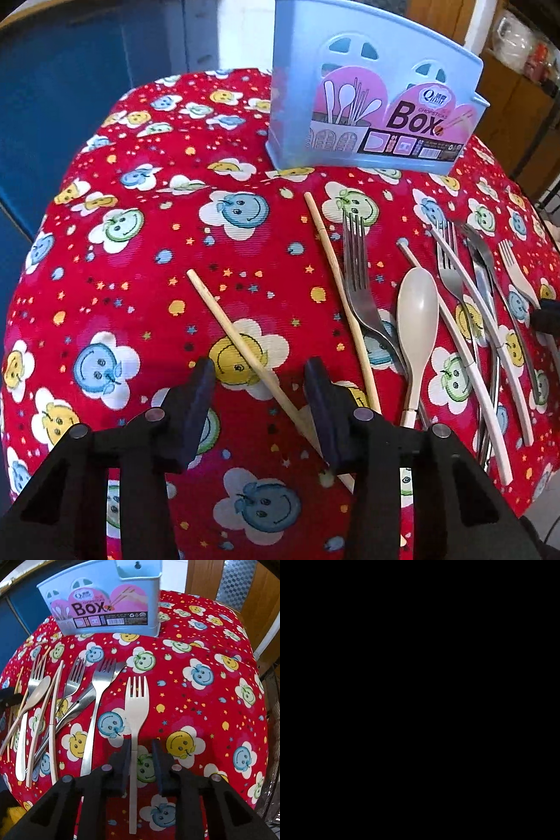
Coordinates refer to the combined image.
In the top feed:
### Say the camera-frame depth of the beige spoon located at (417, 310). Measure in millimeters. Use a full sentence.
Looking through the camera, the beige spoon located at (417, 310) is about 131mm away.

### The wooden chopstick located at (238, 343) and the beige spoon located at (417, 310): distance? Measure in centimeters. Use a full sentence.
The direct distance between the wooden chopstick located at (238, 343) and the beige spoon located at (417, 310) works out to 9.6cm.

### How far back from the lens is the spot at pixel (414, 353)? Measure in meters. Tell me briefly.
The depth of the spot at pixel (414, 353) is 0.119m.

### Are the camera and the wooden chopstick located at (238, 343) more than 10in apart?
no

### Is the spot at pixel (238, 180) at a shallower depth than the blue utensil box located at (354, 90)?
no

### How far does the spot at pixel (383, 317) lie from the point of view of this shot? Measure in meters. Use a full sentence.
Measured from the camera, the spot at pixel (383, 317) is 0.138m away.

